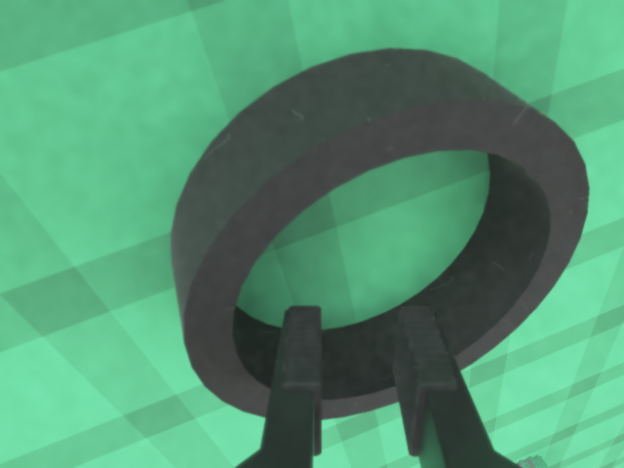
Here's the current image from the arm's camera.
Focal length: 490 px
Taking the point at 538,34 as the reference, the point at 150,459 is farther away by 59 mm.
Taking the point at 171,22 as the reference, the point at 457,276 is farther away by 64 mm.
Taking the point at 310,264 as the reference, the point at 548,370 is farther away by 95 mm.
The point at 598,38 has a depth from the camera of 112 mm.
The point at 598,38 and the point at 538,34 sit about 17 mm from each other.
